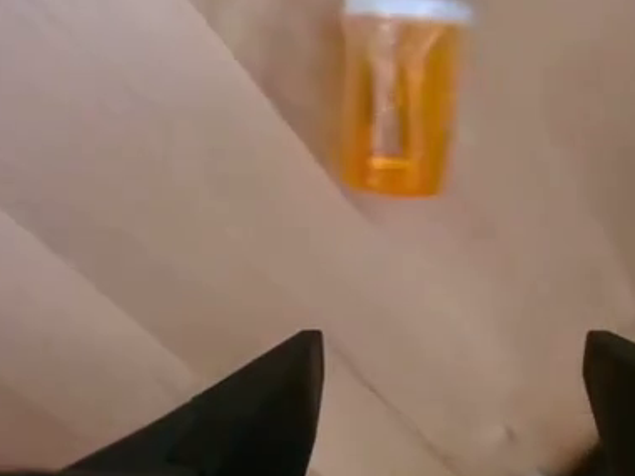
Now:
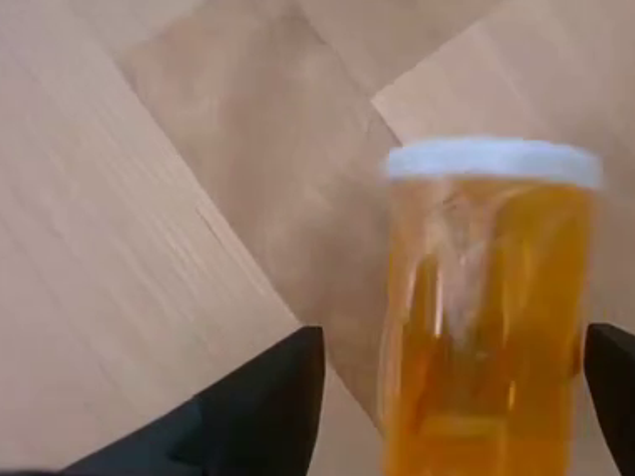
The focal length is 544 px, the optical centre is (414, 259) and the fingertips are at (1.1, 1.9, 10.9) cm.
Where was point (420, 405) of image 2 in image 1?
[367, 150]
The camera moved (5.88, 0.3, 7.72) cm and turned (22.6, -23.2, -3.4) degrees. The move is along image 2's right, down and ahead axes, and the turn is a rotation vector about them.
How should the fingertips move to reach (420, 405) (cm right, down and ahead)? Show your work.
Same point in image 1: (367, 150)
Lens distortion: small
Corrected for the turn = (367, 150) rotated by (-22.6, 23.2, 3.4) degrees = (597, 375)
Disparity in x = 597 − 420 = 177 px
Pixels from centre = 597 − 414 = 183 px
Depth = (focal length × move right − pixels from centre × move ahead) ÷ disparity = (544 × 5.88 − 183 × 7.72) ÷ 177 = (3198.72 − 1412.76) ÷ 177 = 1785.96 ÷ 177 = 10.1 cm
Right of the camera = (x − centre x) × depth ÷ focal length = (420 − 414) × 10.1 ÷ 544 = 0.1 cm
Down from the camera = (y − centre y) × depth ÷ focal length = (405 − 259) × 10.1 ÷ 544 = 2.7 cm
From the fingertips = (right, down, depth) − fingertips = (0.1, 2.7, 10.1) − (1.1, 1.9, 10.9) = (-1.0, 0.8, -0.8) cm
Between the fingers? yes
